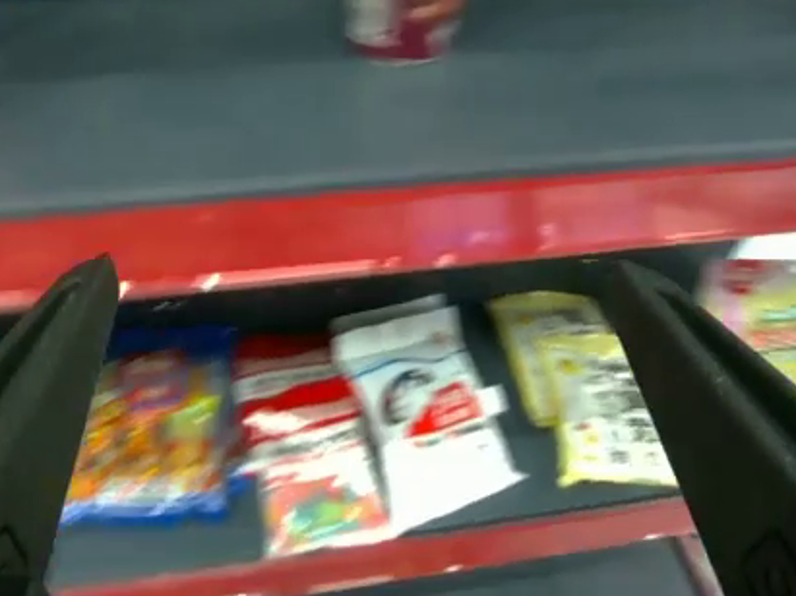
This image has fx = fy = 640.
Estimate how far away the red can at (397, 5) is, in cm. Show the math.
Physical size ≈ 7.2 cm
Edges: (347, 5), (463, 5)
Size in the image = 463 − 347 = 116 px
Distance from the camera = focal length × physical size / size in the image = 640 × 7.2 / 116 = 39.7 cm
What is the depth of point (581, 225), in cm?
32.7
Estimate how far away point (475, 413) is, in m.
0.662
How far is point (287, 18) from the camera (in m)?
0.462
